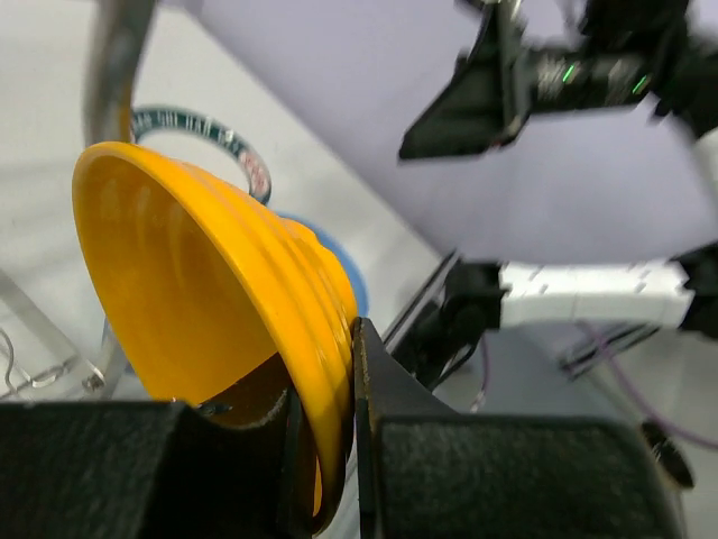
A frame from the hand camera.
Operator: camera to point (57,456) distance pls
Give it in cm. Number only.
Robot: 3.3
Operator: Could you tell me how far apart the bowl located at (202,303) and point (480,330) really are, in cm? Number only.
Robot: 40.4
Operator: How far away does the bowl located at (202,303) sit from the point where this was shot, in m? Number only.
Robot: 0.178
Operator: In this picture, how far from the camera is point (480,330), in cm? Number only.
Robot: 51.9
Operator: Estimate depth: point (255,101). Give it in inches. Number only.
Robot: 31.0
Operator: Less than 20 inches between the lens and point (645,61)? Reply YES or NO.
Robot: YES
